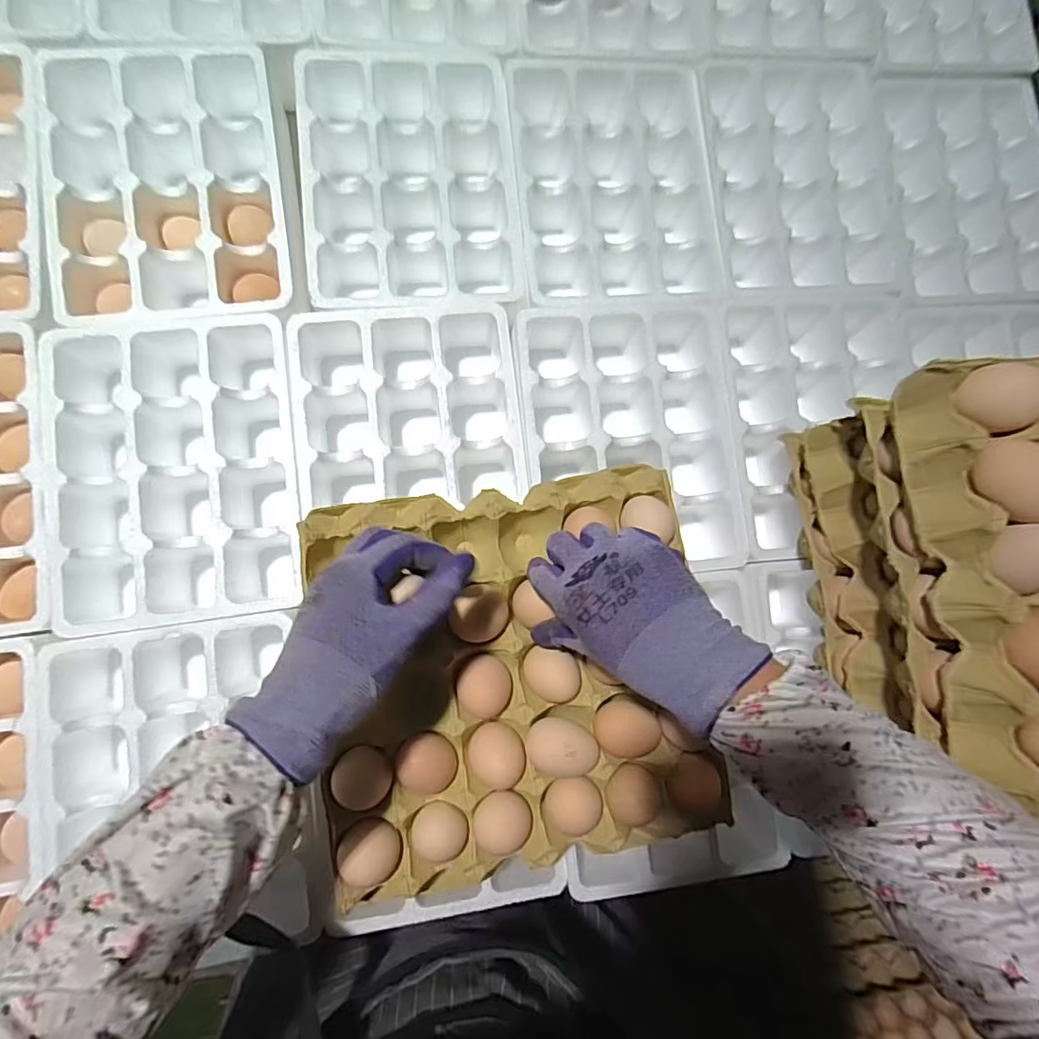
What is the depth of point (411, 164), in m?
0.470
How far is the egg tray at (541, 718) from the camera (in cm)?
39.7
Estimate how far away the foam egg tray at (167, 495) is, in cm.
45.4
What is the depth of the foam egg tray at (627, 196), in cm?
51.6
